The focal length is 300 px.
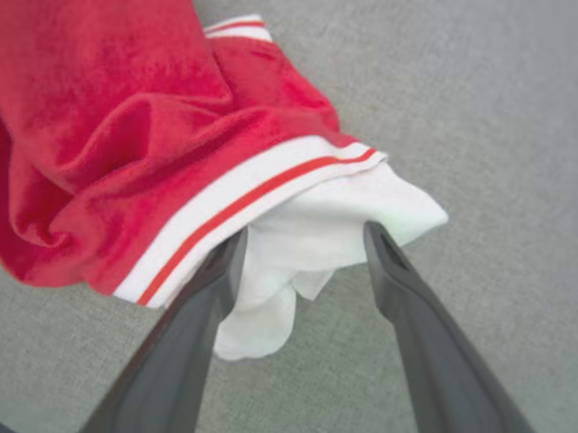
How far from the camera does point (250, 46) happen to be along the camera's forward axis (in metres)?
0.142

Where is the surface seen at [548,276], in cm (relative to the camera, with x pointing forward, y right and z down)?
(15.8, 14.8, 3.5)

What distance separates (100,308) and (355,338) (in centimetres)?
12.2

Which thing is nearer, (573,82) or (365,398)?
(365,398)

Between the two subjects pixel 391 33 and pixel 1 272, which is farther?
pixel 391 33

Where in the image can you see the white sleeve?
(337, 229)

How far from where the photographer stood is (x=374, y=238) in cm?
9.5

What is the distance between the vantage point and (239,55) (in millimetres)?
141

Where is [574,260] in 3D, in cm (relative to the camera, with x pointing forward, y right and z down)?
(16.2, 17.0, 2.6)

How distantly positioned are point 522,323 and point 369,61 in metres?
0.167

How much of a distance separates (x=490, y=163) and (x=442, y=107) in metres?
0.043

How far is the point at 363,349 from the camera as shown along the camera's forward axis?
5.78 inches

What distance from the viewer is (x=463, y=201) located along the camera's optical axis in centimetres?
15.7

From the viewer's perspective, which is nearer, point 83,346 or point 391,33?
point 83,346

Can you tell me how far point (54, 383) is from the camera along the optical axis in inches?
5.23

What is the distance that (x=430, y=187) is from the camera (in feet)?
0.510

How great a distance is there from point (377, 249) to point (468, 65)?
0.153m

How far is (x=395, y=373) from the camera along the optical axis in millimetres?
148
